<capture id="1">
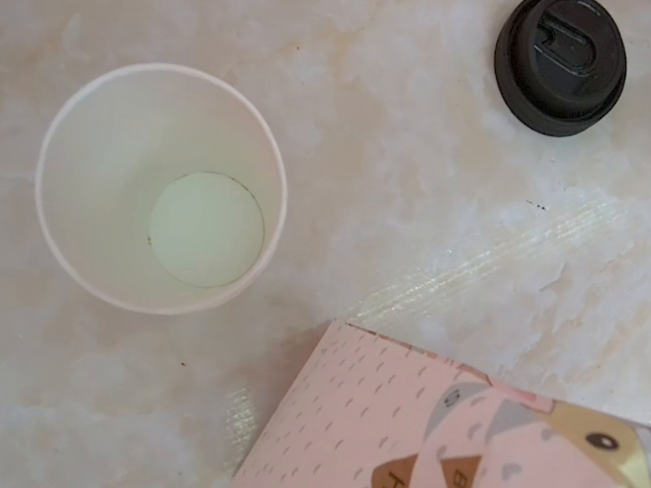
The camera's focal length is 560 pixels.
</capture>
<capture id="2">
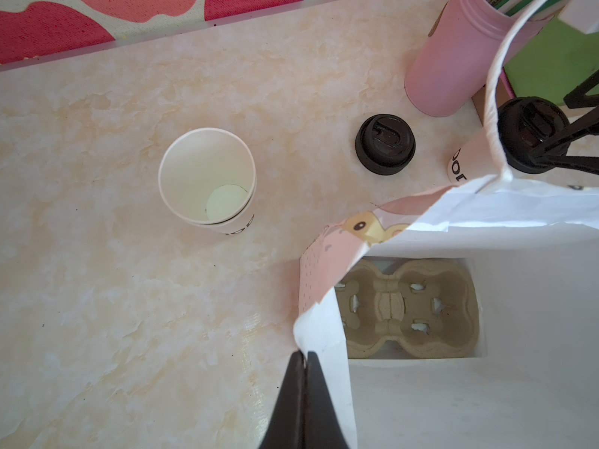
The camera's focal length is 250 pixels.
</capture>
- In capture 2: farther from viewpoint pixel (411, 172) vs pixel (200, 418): pixel (411, 172)
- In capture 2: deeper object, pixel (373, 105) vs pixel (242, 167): pixel (373, 105)
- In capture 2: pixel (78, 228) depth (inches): 13.3
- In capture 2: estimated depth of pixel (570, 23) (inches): 6.5
